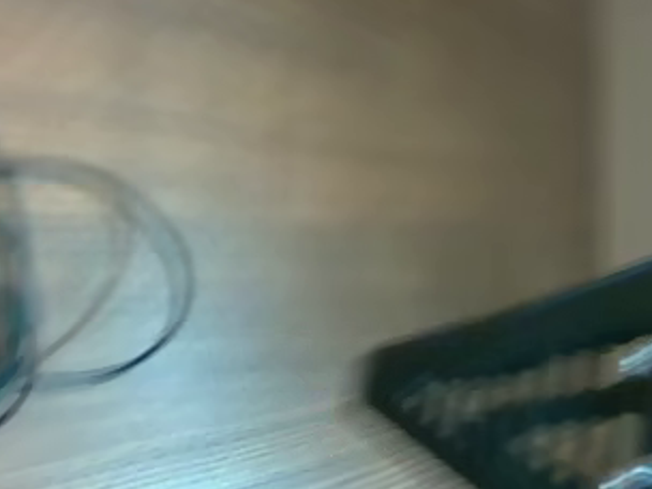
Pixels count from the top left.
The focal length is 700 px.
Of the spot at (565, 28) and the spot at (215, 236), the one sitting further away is the spot at (565, 28).
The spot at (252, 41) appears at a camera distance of 411 mm.
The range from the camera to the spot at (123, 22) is 349 mm.
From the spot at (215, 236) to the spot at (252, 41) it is 117 mm.
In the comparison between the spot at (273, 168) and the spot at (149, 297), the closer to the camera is the spot at (149, 297).
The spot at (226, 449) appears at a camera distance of 385 mm.
